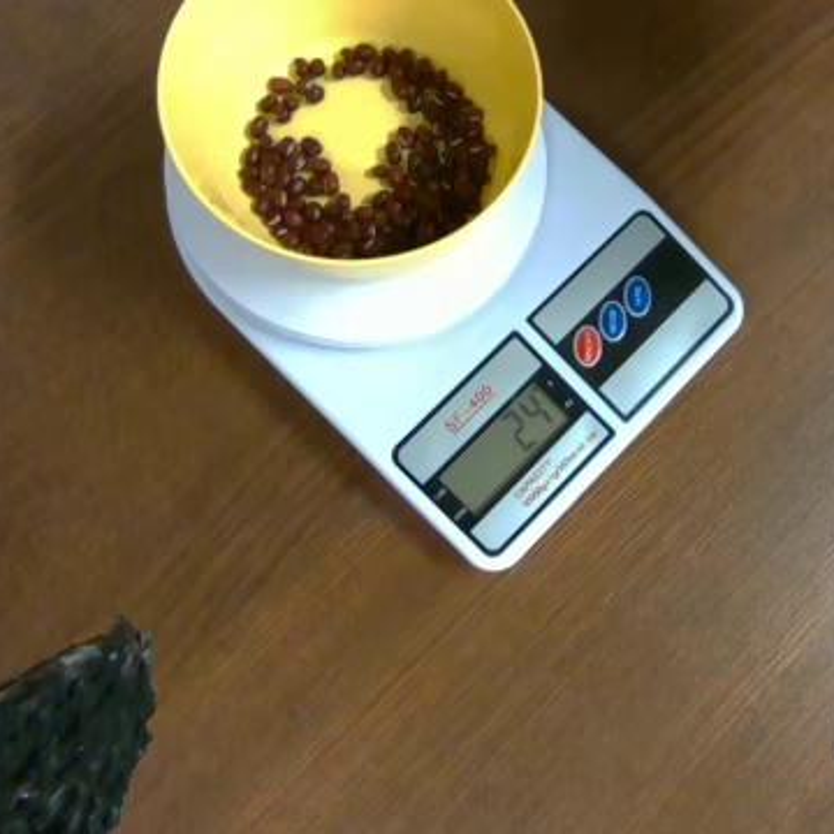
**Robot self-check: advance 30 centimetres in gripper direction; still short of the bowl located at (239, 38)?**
No.

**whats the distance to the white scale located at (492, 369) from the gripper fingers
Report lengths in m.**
0.199 metres.

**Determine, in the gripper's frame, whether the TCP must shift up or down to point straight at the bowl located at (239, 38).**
Up.

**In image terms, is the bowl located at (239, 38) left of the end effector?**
Yes.

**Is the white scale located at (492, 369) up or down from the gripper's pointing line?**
Down.

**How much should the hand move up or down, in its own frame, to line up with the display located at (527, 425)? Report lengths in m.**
0.056 metres down.

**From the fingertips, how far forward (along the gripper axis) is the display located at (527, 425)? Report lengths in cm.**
18.7 centimetres.

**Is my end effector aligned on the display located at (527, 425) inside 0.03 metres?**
No.

